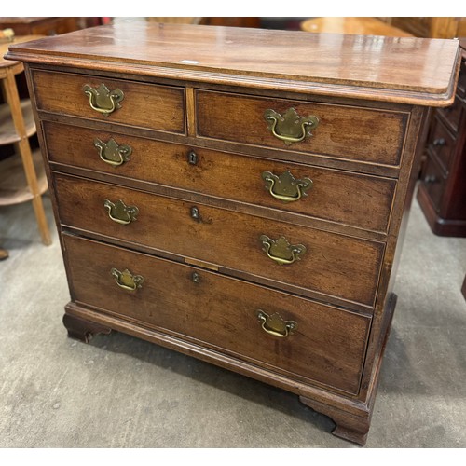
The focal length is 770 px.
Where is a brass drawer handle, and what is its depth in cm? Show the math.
Location: (290, 125)
Endpoints: (266, 120), (316, 127)
Size in pixels = sqrt((316 - 266)^2 + (127 - 120)^2) = 50 px
Actual size ≈ 10.3 cm
Depth = focal length * actual size / size in pixels = 770 * 10.3 / 50 = 158.6 cm
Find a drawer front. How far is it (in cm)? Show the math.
Location: (230, 175)
Endpoints: (46, 139), (390, 206)
Size in pixels = sqrt((390 - 46)^2 + (206 - 139)^2) = 350 px
Actual size ≈ 75.9 cm
Depth = focal length * actual size / size in pixels = 770 * 75.9 / 350 = 167.0 cm
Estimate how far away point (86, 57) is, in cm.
169.8
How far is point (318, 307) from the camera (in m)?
1.747
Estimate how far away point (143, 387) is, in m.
2.005
